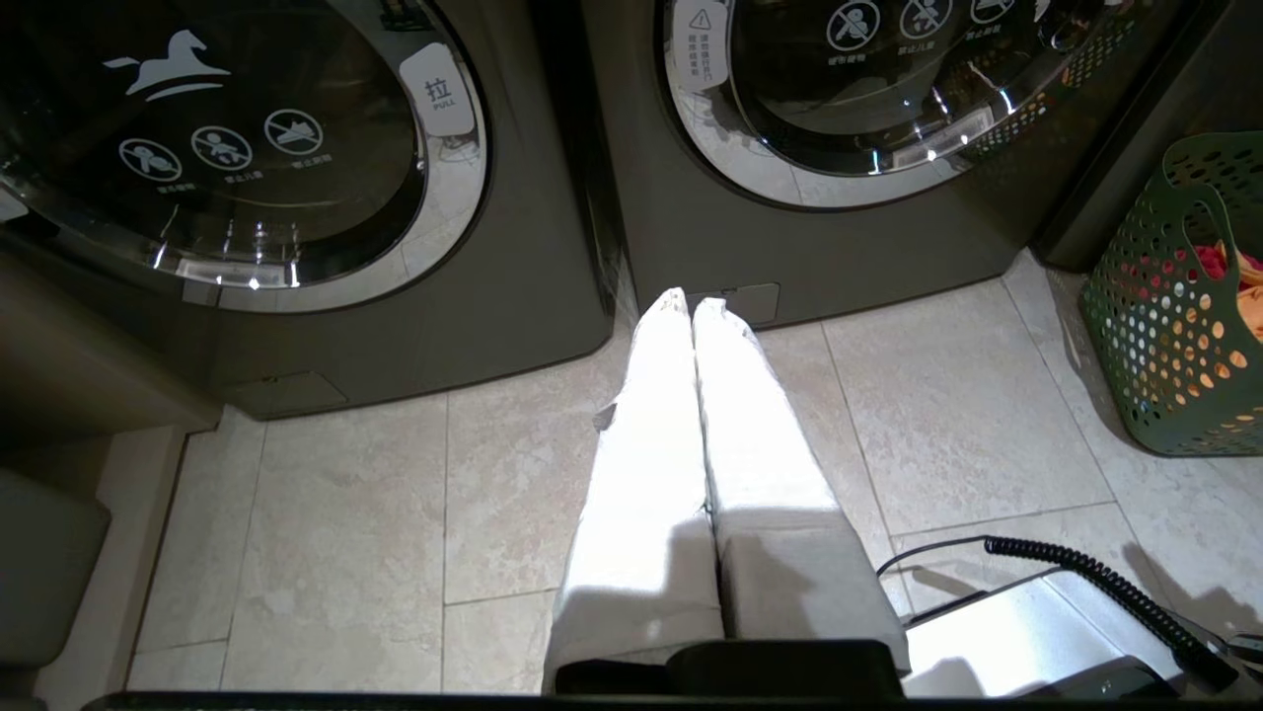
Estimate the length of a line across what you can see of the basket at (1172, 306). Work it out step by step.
Physical size ≈ 44.4 cm
Edge pixels: (1172, 145), (1172, 454)
Apparent size = 454 − 145 = 309 px
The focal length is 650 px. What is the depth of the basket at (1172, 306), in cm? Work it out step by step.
Depth = focal length × physical size / apparent size = 650 × 44.4 / 309 = 93.4 cm
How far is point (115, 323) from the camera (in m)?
0.911
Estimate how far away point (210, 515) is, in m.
1.147
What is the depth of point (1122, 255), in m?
0.994
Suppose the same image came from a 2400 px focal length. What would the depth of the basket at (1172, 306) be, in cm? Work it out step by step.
Depth = focal length × physical size / apparent size = 2400 × 44.4 / 309 = 344.9 cm
